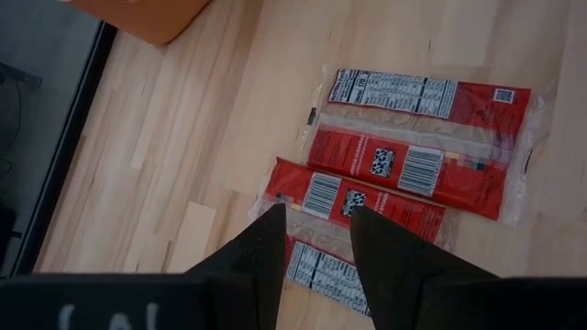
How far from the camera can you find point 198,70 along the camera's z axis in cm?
38.8

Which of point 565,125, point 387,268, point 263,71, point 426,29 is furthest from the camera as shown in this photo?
point 263,71

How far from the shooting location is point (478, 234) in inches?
9.22

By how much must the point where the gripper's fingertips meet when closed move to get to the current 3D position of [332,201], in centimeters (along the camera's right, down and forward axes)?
(2.3, 1.1, 16.1)

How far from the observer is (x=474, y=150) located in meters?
0.240

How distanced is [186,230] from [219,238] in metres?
0.047

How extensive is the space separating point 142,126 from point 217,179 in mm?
154

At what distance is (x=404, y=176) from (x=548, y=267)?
0.391ft

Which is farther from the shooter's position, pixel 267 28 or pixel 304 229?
pixel 267 28

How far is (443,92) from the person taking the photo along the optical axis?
0.260m

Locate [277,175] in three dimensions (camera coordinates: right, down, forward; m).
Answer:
(-0.018, 0.007, 0.298)

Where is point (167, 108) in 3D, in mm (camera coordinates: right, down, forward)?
(-171, -79, 395)

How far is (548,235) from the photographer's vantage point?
21.8cm

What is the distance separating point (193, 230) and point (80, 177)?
231mm

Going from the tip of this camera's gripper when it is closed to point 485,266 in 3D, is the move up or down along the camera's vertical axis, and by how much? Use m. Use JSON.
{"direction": "down", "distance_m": 0.057}

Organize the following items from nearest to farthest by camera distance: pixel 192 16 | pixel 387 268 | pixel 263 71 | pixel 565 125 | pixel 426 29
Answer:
pixel 387 268 → pixel 565 125 → pixel 426 29 → pixel 263 71 → pixel 192 16

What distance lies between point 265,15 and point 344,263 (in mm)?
303

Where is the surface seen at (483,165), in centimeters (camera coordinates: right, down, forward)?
(15.0, -0.2, 23.6)

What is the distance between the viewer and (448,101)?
0.842 ft

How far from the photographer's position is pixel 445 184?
241mm

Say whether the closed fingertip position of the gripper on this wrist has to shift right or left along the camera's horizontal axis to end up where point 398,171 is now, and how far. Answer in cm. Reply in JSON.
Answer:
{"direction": "right", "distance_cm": 7.9}

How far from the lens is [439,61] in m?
0.273

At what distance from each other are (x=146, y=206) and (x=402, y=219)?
30.3 centimetres

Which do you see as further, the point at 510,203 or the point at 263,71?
the point at 263,71

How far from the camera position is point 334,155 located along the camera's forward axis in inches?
11.13

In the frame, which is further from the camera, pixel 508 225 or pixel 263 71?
pixel 263 71

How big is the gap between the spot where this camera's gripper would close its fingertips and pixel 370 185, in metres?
0.170
